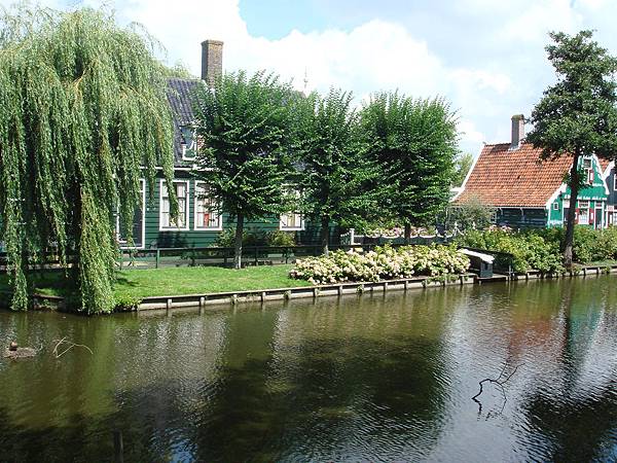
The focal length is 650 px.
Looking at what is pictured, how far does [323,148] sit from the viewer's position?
2819cm

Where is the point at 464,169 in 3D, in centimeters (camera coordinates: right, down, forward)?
(1699, -678, 7119)

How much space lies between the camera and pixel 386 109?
104 feet

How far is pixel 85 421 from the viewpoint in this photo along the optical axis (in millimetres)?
11602

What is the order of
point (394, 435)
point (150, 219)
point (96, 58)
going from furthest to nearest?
point (150, 219), point (96, 58), point (394, 435)

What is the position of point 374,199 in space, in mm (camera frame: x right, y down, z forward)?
(3063, -1496, 30156)

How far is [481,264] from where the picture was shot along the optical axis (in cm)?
3006

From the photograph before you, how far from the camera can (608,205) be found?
152ft

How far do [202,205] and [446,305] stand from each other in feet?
39.7

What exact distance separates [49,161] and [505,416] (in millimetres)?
13342

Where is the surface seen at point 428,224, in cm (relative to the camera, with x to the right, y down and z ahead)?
(605, -34, 3300)

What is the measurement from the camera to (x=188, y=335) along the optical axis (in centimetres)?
1784

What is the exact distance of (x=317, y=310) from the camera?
22.4m

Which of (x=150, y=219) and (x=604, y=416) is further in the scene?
(x=150, y=219)

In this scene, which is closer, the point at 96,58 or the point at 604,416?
the point at 604,416

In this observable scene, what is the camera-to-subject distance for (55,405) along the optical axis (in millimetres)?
12289

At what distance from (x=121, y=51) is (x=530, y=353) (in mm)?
14356

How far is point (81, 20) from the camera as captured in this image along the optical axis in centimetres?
1866

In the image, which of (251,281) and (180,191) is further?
(180,191)

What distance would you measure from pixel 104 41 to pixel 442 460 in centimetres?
1476

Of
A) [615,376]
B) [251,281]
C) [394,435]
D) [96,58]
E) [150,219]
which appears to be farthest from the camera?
[150,219]

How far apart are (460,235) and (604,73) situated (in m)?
10.6

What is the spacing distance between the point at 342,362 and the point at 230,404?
396 centimetres
